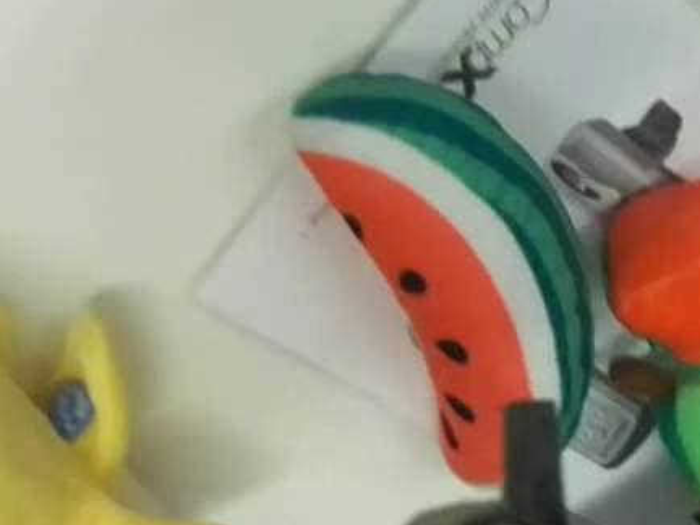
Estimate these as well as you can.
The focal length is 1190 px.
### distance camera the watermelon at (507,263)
29.4 cm

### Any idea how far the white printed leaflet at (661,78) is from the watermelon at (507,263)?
7.7 cm

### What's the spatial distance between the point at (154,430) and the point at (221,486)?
2.8 cm

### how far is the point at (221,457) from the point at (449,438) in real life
7.1 cm

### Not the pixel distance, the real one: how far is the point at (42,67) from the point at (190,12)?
3.9 cm

